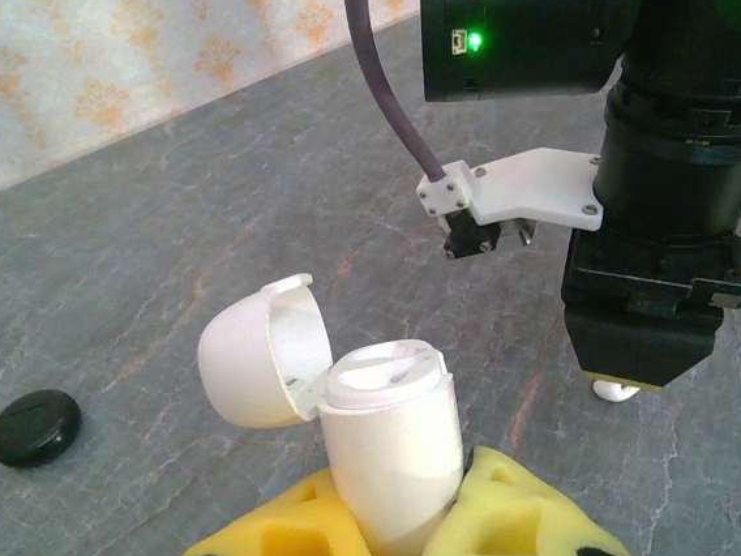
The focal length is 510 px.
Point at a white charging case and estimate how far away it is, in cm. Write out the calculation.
Position in the image: (390, 443)
Opposite edges: (241, 300), (452, 499)
Size in the image = √((452 - 241)² + (499 - 300)²) = 290 px
True size ≈ 4.2 cm
Depth = focal length · true size / size in the image = 510 · 4.2 / 290 = 7.4 cm
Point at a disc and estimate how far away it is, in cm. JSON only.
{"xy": [34, 426], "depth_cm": 30.5}
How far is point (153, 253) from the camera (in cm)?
43.1
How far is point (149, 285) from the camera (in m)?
0.406
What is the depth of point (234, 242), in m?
0.435
